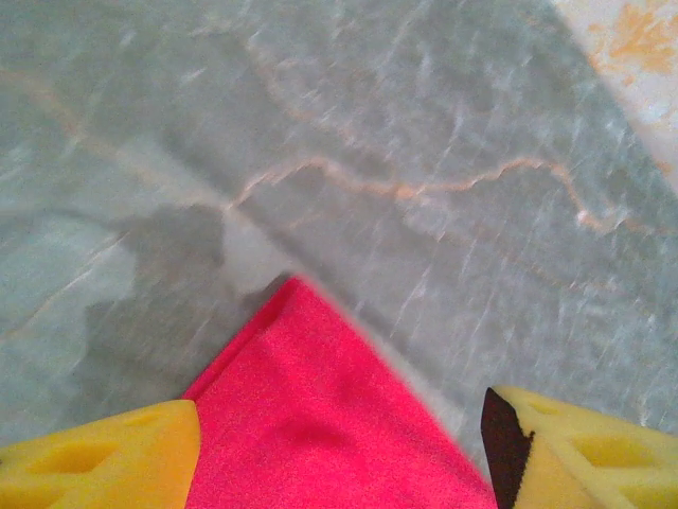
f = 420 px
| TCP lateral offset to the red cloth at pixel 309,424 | 0.010 metres left |
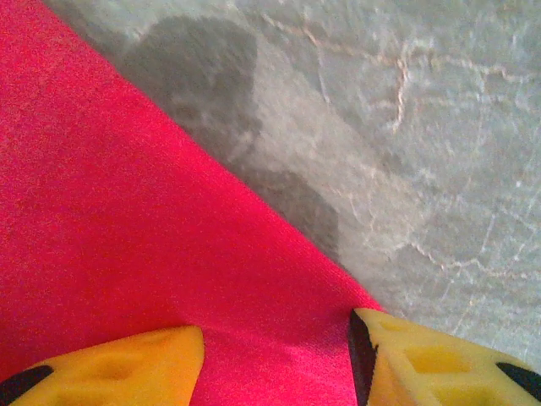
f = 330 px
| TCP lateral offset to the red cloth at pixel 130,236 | 0.032 metres left |
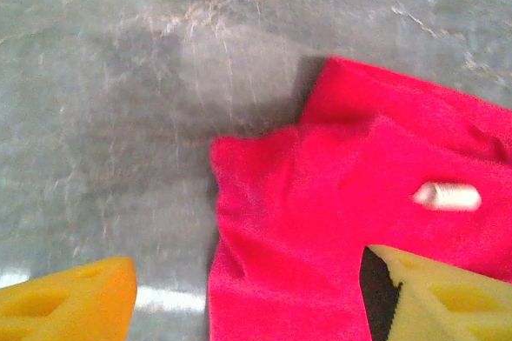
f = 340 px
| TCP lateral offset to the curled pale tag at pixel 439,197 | 0.094 metres right |
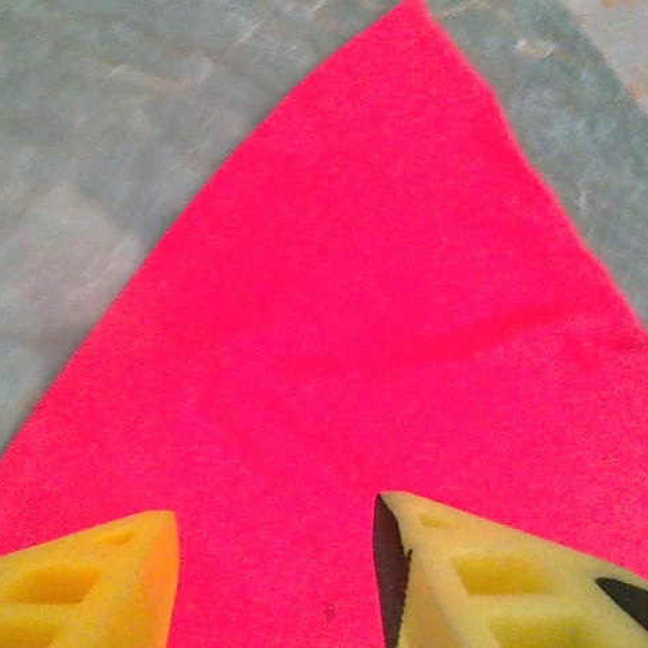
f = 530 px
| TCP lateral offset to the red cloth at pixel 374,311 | 0.059 metres right |
